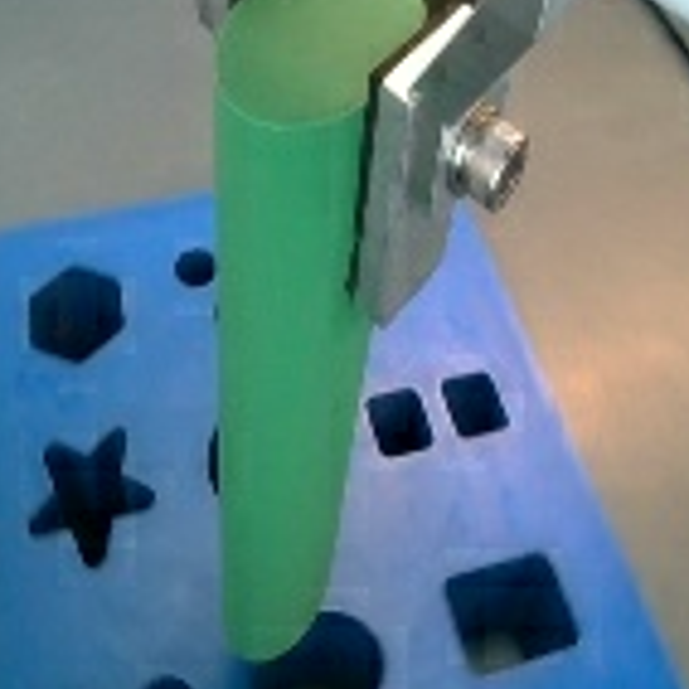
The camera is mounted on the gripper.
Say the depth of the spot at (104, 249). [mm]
339 mm.
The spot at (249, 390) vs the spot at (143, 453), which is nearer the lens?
The spot at (249, 390).
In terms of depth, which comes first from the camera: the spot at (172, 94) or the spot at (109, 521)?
The spot at (109, 521).
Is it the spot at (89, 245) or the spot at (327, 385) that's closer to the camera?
The spot at (327, 385).
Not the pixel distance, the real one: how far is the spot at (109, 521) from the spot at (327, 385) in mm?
185 mm.
